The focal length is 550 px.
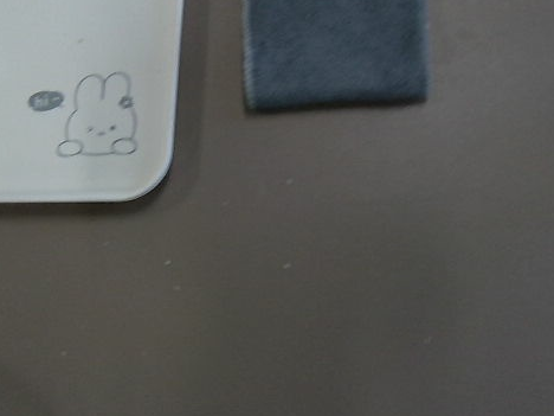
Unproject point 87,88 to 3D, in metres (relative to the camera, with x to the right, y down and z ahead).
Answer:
(-0.140, -0.088, 0.398)

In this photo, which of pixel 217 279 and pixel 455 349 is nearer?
pixel 455 349

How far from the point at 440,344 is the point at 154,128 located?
9.25 inches

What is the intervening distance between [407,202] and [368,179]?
0.028 meters

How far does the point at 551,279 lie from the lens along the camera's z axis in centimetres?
33.0

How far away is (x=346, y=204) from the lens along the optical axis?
0.356 m

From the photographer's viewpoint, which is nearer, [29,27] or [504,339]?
[504,339]

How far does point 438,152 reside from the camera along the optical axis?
1.166 feet

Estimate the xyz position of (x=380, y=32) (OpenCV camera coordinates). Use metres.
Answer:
(0.070, -0.118, 0.368)

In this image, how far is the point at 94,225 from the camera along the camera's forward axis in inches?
14.75

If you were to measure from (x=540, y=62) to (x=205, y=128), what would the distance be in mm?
226

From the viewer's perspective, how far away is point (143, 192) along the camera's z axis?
36.5 centimetres

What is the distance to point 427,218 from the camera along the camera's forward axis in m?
0.347

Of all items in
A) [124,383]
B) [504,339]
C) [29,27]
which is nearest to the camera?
[504,339]

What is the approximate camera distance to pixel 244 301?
350 millimetres

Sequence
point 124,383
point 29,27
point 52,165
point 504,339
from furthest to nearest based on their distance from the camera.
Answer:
point 29,27, point 52,165, point 124,383, point 504,339

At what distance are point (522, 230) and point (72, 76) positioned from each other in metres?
0.328

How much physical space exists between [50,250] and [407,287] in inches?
9.45

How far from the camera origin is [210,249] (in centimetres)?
36.1

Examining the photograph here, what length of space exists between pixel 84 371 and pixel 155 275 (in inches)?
2.98

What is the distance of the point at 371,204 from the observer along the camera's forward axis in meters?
0.354

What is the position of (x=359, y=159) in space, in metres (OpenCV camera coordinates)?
(0.054, -0.032, 0.361)

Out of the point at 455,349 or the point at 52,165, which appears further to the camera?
the point at 52,165
